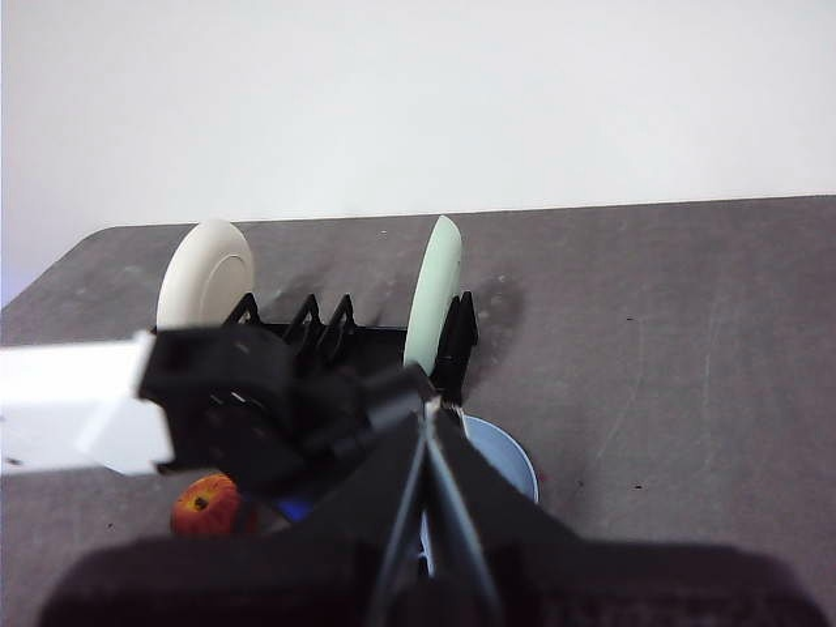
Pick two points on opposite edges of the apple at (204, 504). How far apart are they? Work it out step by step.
Physical size: about 6.4 cm
Endpoints: (174, 504), (243, 504)
Size in pixels = 243 - 174 = 69 px
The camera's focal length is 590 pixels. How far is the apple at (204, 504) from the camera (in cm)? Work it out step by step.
Distance = focal length * physical size / size in pixels = 590 * 6.4 / 69 = 54.7 cm
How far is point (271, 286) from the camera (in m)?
0.912
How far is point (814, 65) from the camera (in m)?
0.757
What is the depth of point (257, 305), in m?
0.878
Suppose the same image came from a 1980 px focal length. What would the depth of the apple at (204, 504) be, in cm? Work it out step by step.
Distance = focal length * physical size / size in pixels = 1980 * 6.4 / 69 = 183.7 cm
